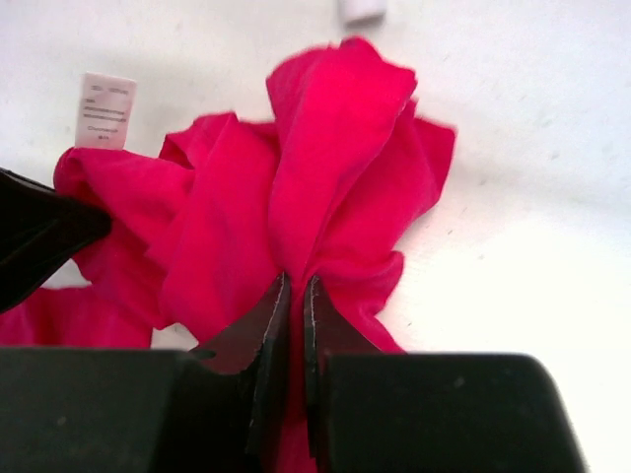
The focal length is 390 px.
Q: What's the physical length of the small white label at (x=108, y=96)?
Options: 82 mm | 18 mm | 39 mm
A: 39 mm
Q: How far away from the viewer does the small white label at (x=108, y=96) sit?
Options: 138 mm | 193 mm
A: 193 mm
